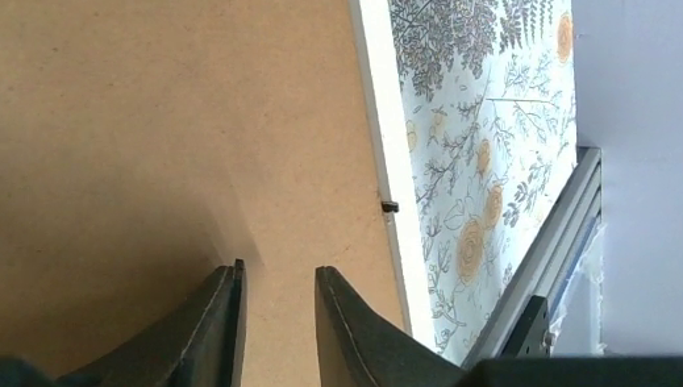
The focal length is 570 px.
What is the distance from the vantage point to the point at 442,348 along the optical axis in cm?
32.6

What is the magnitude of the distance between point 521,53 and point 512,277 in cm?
16.6

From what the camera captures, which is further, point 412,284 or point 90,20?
point 412,284

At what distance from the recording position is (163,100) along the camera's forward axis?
12.8cm

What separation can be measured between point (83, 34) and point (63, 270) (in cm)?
4.8

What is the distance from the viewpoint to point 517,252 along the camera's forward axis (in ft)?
1.374

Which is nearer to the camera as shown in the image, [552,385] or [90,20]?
[552,385]

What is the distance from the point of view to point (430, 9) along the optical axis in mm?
275

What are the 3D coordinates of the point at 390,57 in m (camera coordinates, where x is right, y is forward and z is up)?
(0.017, 0.213, 0.050)

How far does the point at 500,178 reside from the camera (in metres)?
0.377

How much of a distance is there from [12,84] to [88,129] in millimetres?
18

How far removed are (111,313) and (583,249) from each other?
531mm

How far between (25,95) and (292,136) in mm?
81

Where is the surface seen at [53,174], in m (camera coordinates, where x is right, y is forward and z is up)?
(-0.058, 0.107, 0.004)

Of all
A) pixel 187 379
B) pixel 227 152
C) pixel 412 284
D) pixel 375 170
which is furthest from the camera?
pixel 412 284

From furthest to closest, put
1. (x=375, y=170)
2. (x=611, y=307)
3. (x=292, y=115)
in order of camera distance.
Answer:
(x=611, y=307) → (x=375, y=170) → (x=292, y=115)

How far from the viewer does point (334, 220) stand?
191 mm

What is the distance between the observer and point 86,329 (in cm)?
11.7

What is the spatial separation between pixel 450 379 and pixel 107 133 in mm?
85

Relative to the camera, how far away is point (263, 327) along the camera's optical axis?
0.548 ft

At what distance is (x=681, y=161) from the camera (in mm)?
568

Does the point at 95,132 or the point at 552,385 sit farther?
the point at 95,132

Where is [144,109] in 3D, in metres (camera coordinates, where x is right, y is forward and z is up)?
(-0.045, 0.124, 0.019)
